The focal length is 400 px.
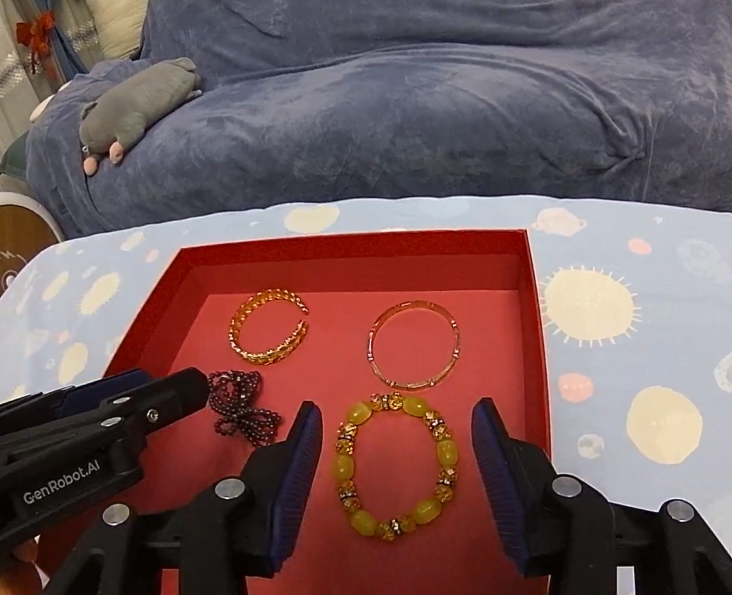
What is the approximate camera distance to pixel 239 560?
62 mm

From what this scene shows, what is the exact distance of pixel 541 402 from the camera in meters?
0.145

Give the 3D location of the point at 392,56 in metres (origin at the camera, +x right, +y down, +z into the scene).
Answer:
(0.054, -0.587, 0.842)

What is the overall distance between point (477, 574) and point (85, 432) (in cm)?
15.9

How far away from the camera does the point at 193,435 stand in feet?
0.717

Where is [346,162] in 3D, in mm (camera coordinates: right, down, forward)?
(-40, -259, 735)

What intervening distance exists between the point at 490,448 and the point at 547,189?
0.714 m

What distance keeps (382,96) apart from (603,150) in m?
0.428

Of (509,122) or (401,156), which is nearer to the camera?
(509,122)

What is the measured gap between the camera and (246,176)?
797mm

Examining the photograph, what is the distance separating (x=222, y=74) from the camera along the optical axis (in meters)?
1.148

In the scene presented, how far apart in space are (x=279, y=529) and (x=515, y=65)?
84.9cm

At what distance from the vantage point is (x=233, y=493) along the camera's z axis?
0.074 metres

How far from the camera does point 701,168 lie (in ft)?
1.764

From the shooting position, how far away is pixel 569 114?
595 mm

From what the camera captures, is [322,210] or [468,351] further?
[322,210]

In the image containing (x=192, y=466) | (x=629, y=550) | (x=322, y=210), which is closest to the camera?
(x=629, y=550)
